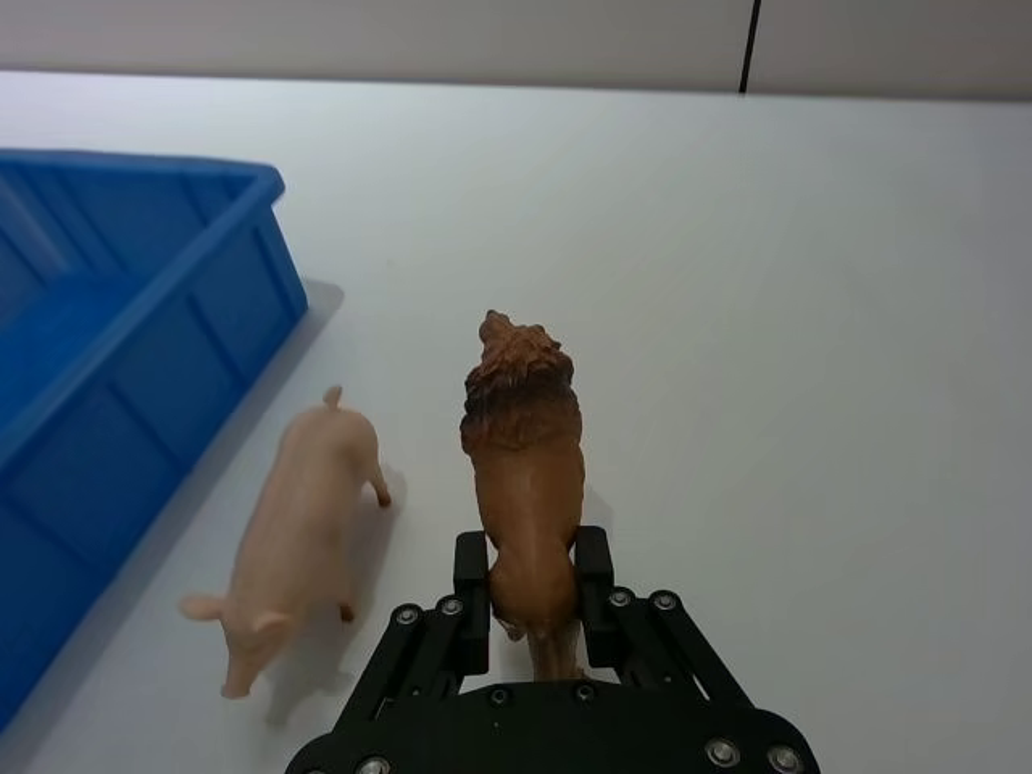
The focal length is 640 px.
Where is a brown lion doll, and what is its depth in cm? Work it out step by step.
Position in the image: (526, 444)
Edge pixels: (475, 498), (585, 491)
Size in the image = √((585 - 475)² + (498 - 491)²) = 110 px
True size ≈ 2.9 cm
Depth = focal length · true size / size in the image = 640 · 2.9 / 110 = 16.9 cm
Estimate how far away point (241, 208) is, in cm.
26.1
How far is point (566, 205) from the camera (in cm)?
36.8
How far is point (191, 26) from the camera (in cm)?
52.0
